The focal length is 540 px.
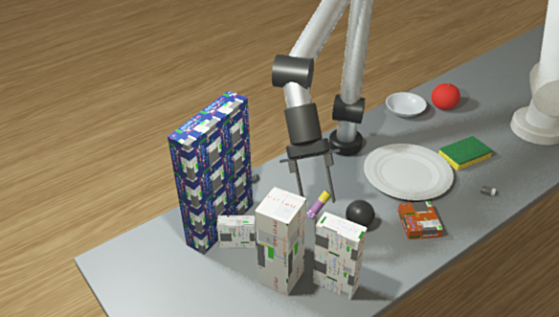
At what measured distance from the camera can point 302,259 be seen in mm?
1130

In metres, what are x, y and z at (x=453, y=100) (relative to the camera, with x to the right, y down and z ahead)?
(0.492, -0.166, 1.580)

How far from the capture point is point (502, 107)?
1.633 meters

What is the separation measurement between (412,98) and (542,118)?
1.139 ft

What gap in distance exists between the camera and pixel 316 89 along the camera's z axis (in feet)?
9.523

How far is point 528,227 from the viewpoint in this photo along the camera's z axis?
6.992ft

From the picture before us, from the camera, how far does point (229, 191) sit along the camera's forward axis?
1193 millimetres

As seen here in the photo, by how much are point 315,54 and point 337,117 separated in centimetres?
30.2

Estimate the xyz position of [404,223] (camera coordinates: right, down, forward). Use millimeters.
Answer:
(284, 149, 1254)

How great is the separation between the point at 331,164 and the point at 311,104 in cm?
12.8

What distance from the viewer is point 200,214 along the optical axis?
1123 millimetres

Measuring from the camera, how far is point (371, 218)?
4.025 ft

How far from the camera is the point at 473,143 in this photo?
146.5 cm

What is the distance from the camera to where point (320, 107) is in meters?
2.770

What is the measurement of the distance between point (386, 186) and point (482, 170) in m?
0.263

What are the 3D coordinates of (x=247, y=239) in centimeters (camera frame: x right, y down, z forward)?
(-7.2, 18.1, 119.7)
